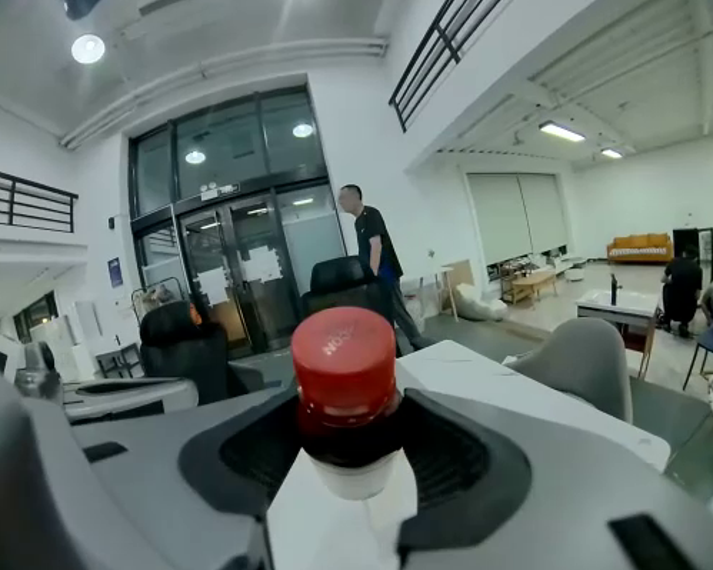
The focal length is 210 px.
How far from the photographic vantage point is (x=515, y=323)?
243.6cm

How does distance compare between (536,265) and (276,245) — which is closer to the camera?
(276,245)

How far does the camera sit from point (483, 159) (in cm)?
340.3

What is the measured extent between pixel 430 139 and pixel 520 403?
109.60 inches

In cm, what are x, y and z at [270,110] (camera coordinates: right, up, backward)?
(-144.3, 293.4, -290.1)

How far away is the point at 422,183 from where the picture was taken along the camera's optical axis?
10.328 feet

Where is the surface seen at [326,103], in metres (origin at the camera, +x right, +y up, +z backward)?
(-0.471, 2.849, -2.776)

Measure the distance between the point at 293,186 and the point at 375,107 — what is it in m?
1.857

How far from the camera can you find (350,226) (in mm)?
3034

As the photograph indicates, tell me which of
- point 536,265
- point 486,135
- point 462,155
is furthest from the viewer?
point 536,265

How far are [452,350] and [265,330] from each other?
305.0cm

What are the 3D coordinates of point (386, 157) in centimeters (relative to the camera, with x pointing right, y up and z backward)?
(46.0, 195.2, -300.7)

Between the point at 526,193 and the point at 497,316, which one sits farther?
the point at 526,193

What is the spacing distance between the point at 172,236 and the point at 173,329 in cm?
302.3

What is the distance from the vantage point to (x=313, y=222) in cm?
316.8

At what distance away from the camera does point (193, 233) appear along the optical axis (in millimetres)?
2785

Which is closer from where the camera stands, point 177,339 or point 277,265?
point 177,339

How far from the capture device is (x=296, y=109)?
9.821 ft

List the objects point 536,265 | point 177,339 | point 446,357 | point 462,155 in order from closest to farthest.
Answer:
point 446,357, point 177,339, point 462,155, point 536,265

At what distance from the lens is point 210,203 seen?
275.8 cm

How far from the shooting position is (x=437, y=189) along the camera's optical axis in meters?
3.210

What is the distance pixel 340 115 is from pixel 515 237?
404.1 cm

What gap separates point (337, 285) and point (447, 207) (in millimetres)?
2938
